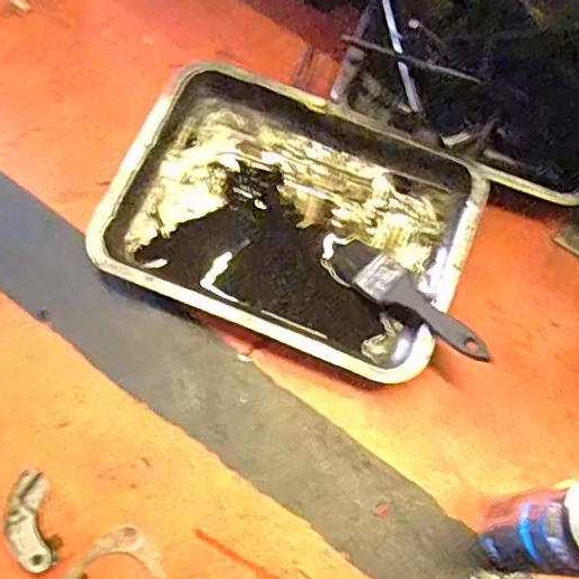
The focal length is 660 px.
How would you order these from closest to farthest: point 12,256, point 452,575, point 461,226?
1. point 452,575
2. point 461,226
3. point 12,256

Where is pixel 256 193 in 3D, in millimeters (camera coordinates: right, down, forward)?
(-35, -102, 702)

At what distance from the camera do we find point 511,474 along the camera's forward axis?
61.4 centimetres

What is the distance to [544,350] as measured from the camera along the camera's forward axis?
658mm

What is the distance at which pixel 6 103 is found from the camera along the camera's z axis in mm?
740

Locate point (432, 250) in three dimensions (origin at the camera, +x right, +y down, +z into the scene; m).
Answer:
(0.145, -0.039, 0.666)

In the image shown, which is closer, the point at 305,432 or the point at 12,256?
the point at 305,432

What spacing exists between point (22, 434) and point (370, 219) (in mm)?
398

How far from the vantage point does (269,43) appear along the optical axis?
75.5 cm

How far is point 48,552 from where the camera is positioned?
1.855 feet

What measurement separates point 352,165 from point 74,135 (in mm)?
310

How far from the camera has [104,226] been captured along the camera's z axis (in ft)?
2.14

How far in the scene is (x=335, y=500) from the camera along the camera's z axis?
600mm

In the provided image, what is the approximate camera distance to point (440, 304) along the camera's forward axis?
0.64m

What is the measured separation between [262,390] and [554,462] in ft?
0.94

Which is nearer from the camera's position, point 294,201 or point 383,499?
point 383,499

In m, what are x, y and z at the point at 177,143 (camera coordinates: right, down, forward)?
(-0.121, -0.157, 0.711)

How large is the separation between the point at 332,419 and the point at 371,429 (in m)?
0.04

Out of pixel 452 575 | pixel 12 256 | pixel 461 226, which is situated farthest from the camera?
pixel 12 256

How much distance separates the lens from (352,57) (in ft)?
2.31

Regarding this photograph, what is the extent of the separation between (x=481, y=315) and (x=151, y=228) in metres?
0.35

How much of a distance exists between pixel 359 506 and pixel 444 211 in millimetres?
306
